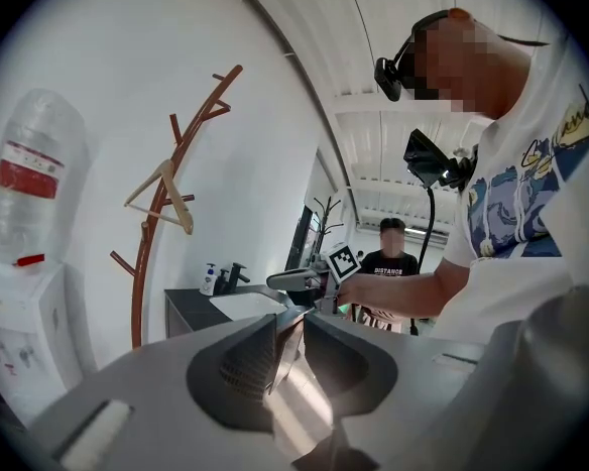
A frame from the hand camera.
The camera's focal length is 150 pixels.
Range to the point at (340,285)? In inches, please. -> Roughly 11.3 in
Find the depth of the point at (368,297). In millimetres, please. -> Roughly 303 mm
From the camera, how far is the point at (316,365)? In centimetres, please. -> Roughly 8.7 cm
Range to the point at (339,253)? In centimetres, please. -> Roughly 30.0 cm
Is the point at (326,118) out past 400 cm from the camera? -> Nope
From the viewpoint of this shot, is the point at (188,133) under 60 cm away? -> Yep
